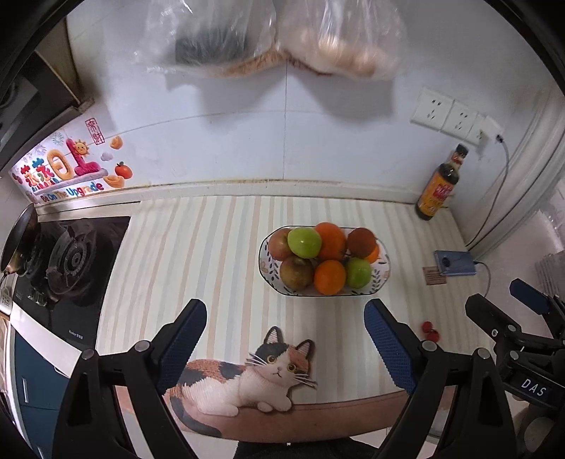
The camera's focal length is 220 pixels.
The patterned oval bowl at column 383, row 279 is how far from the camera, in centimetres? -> 40.8 cm
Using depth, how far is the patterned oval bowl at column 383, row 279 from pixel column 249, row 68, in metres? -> 0.456 m
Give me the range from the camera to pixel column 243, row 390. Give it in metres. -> 0.312 m
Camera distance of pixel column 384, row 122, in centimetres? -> 36.7 cm
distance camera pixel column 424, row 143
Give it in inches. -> 15.5 in
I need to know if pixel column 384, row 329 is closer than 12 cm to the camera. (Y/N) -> Y
